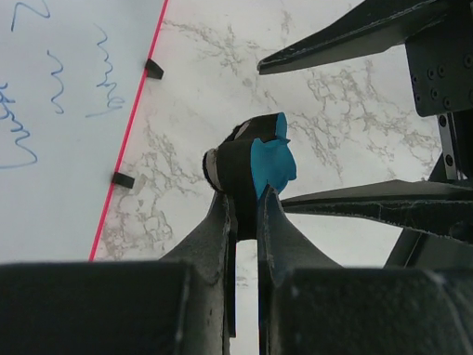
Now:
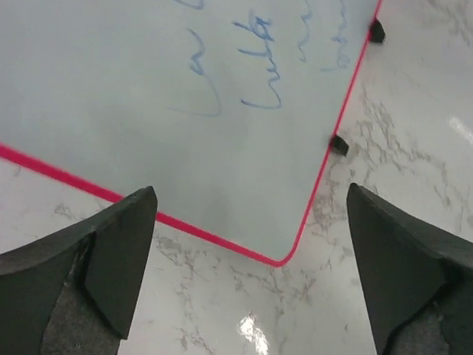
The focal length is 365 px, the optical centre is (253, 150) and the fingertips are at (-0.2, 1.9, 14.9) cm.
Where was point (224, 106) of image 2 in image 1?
out of view
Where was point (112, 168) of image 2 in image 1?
out of view
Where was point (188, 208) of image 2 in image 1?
out of view
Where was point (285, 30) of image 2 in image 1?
[30, 89]
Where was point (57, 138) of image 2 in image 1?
out of view
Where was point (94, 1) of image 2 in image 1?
out of view
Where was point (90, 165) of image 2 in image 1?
out of view
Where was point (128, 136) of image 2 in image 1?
out of view
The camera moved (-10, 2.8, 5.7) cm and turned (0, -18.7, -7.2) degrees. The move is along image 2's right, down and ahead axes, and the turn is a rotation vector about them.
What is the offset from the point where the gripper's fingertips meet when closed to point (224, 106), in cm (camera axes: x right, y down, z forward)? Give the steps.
In image 1: out of view, so can't triangulate
Depth: about 25.3 cm
Right of the camera = (x - centre x) * depth / focal length = (224 - 253) * 25.3 / 365 = -2.0 cm
Down from the camera = (y - centre y) * depth / focal length = (106 - 150) * 25.3 / 365 = -3.0 cm
Offset = (right, down, depth) - fingertips = (-2.0, -3.0, 25.3) - (-0.2, 1.9, 14.9) = (-1.8, -4.9, 10.4) cm
Between the fingers? no
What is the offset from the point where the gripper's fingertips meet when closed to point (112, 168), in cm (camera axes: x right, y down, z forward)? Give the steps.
In image 1: out of view, so can't triangulate
Depth: about 19.6 cm
Right of the camera = (x - centre x) * depth / focal length = (112 - 253) * 19.6 / 365 = -7.6 cm
Down from the camera = (y - centre y) * depth / focal length = (168 - 150) * 19.6 / 365 = 1.0 cm
Offset = (right, down, depth) - fingertips = (-7.6, 1.0, 19.6) - (-0.2, 1.9, 14.9) = (-7.4, -0.9, 4.7) cm
Between the fingers? no
